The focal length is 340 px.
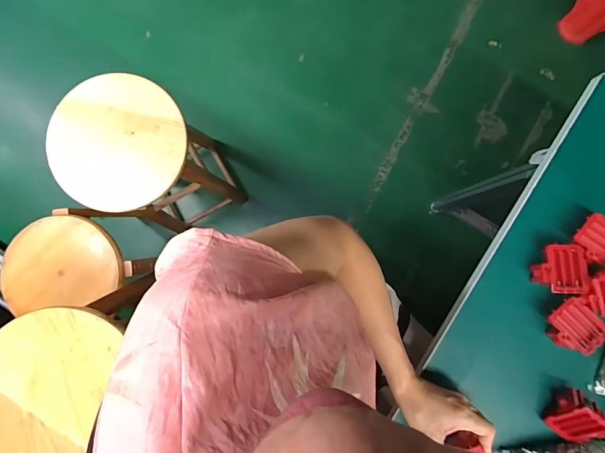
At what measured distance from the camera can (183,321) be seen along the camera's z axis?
0.583ft

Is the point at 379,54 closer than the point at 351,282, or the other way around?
the point at 351,282

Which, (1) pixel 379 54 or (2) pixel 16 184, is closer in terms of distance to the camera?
(1) pixel 379 54

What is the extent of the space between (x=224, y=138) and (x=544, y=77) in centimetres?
121.3

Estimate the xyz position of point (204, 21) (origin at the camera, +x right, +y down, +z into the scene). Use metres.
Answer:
(-0.369, -0.771, 1.307)

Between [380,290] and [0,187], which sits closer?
[380,290]

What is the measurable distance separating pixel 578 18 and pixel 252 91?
1.16 metres

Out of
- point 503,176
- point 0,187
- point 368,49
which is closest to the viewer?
point 503,176

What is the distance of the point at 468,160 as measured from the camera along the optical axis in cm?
122.3

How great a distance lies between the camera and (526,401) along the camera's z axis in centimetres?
50.5

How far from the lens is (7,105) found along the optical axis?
4.863 ft

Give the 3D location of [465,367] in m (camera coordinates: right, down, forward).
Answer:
(0.238, 0.206, 0.497)

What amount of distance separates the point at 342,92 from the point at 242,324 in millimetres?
1163

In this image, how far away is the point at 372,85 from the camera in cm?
120.7

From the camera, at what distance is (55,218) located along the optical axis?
31.93 inches

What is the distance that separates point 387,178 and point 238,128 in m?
0.59

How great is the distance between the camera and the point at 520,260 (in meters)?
0.50

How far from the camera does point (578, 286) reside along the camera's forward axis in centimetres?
46.1

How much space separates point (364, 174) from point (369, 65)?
15.29 inches

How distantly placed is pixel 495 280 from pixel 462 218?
64.4cm

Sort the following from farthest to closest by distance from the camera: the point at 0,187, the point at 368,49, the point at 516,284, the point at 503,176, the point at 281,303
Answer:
the point at 0,187 > the point at 368,49 > the point at 503,176 > the point at 516,284 > the point at 281,303

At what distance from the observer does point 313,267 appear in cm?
29.3

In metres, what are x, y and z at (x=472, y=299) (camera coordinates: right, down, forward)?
(0.251, 0.108, 0.503)
